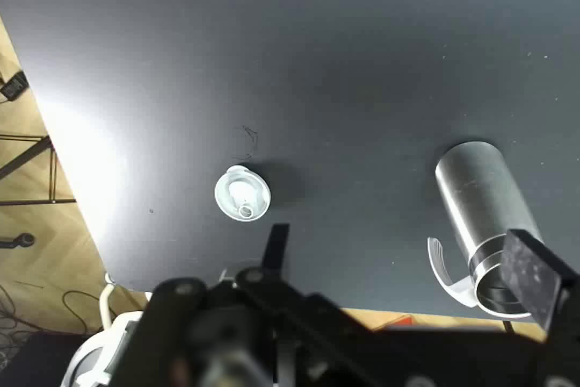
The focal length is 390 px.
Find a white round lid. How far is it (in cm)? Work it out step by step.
Position in the image: (243, 194)
Edge pixels: (222, 174), (262, 215)
Apparent size = √((262 − 222)² + (215 − 174)²) = 57 px
True size ≈ 8.9 cm
Distance from the camera = focal length × true size ÷ apparent size = 390 × 8.9 ÷ 57 = 60.9 cm
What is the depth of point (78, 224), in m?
1.77
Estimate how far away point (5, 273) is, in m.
2.00
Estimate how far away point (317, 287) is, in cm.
74.8
